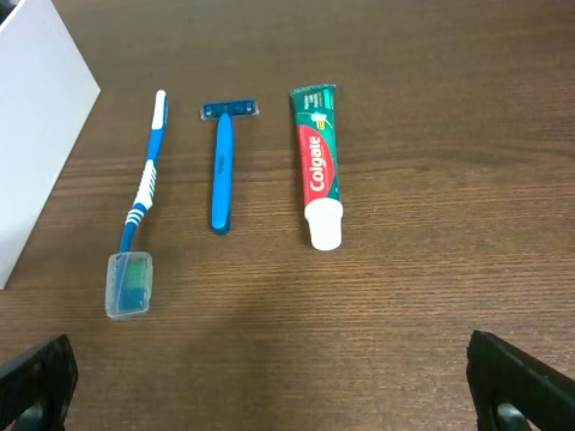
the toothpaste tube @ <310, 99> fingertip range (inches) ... 8.8
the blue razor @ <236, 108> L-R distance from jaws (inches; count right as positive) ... -0.8
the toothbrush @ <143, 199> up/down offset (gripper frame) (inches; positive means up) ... -0.9
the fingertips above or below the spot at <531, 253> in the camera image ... below
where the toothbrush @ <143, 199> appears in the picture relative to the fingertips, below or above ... above
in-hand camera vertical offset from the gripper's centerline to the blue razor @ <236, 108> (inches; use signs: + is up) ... 0.8
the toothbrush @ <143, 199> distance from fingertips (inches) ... 7.0
